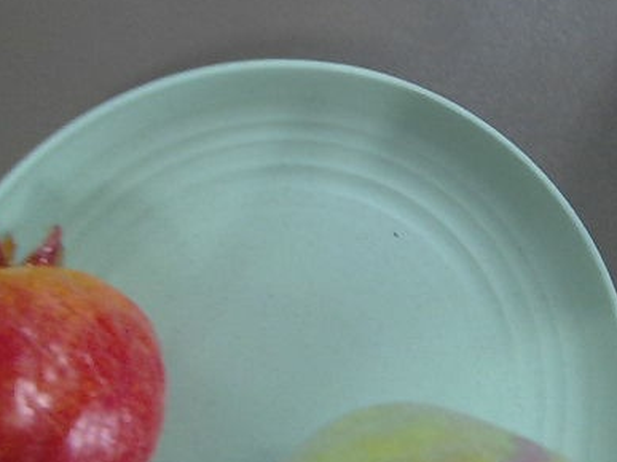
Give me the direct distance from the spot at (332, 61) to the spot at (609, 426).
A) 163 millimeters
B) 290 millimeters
A
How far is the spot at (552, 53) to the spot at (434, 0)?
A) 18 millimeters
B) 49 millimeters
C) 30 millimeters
B
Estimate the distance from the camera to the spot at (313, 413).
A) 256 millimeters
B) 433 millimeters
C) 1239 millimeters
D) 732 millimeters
A
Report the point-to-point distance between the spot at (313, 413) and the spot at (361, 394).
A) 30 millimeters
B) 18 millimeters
B
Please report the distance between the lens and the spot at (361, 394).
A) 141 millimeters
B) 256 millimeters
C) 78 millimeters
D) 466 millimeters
B
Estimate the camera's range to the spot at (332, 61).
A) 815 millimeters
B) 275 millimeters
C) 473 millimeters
B
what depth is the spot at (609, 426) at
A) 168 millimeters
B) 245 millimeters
B
